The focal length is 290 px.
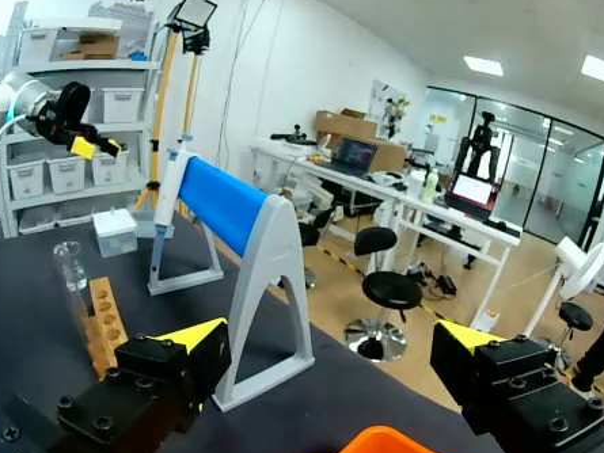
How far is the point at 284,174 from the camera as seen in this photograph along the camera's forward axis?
3293 mm

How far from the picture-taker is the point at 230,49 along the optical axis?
2.27 meters

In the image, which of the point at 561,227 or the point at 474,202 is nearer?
the point at 474,202

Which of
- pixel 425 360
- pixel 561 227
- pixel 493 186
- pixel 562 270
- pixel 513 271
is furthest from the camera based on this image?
pixel 561 227

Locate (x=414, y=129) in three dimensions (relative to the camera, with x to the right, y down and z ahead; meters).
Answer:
(2.280, -2.007, 5.327)

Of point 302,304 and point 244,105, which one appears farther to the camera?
point 244,105

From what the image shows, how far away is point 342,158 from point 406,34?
2646 mm

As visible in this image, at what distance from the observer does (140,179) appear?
1852 mm

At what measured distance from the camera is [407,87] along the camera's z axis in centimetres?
461.9

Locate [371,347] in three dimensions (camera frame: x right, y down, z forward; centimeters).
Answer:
(37.0, 67.5, 145.4)

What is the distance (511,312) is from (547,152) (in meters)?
3.88

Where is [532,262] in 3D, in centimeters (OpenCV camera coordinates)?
(305.1, 50.1, 289.1)

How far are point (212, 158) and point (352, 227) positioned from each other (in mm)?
1676

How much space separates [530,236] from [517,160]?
1457 millimetres

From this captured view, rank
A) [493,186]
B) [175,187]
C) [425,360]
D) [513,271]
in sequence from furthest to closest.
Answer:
1. [513,271]
2. [493,186]
3. [425,360]
4. [175,187]

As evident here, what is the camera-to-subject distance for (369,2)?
2.48 metres

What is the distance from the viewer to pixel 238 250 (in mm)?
290

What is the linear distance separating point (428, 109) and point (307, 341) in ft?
20.14

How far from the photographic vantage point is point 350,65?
3.46 m

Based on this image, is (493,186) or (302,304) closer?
(302,304)

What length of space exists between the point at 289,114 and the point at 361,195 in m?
1.29

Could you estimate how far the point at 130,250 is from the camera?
2.017 ft

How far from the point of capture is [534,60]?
7.537ft
